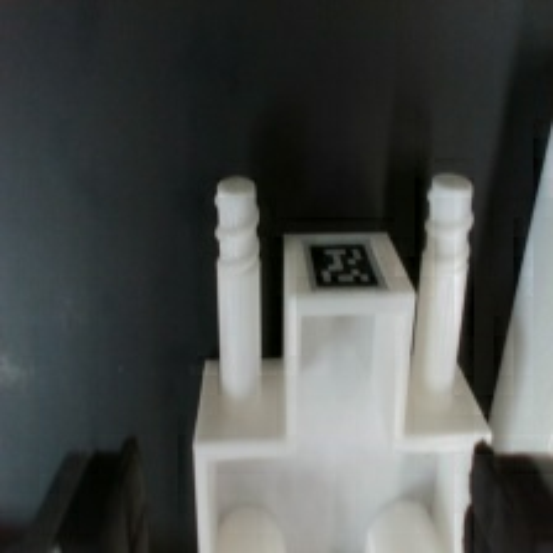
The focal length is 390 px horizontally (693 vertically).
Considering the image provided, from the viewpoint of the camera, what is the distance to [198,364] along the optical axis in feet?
0.512

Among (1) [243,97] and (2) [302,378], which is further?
(2) [302,378]

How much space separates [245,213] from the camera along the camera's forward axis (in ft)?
0.395

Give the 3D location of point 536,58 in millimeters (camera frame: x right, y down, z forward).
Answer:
(89, -42, 135)

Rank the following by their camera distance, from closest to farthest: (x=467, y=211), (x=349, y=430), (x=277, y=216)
(x=467, y=211) → (x=277, y=216) → (x=349, y=430)

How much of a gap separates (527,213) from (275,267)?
0.096 meters

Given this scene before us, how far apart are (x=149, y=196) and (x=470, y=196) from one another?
0.354 ft

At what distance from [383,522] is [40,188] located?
0.500ft

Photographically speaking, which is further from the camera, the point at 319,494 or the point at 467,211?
the point at 319,494

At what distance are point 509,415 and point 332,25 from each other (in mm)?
111

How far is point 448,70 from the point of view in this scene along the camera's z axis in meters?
0.135

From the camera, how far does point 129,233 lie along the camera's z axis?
14.3cm

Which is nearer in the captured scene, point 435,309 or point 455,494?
point 435,309

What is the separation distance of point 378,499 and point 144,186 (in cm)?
12.3

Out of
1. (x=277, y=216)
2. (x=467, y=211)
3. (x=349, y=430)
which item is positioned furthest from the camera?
(x=349, y=430)

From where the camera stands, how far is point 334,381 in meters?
0.160

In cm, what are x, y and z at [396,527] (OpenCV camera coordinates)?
(4.8, 6.0, 16.3)

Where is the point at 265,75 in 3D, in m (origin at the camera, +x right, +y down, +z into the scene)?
(-0.005, -0.038, 0.132)

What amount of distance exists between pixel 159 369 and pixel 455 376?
11.5cm

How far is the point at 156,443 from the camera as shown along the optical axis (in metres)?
0.164

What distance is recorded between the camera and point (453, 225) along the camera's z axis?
0.405 feet

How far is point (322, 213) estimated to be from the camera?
0.144m

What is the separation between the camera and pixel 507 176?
5.68 inches
